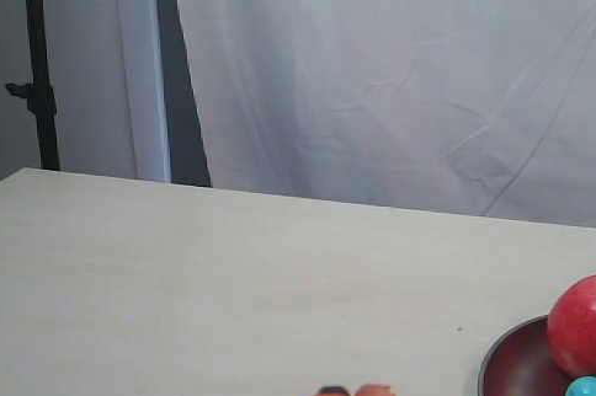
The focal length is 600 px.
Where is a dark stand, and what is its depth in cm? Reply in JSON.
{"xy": [42, 86], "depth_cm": 73.6}
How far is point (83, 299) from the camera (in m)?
0.494
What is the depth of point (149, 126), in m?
1.054
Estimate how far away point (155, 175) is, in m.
1.104
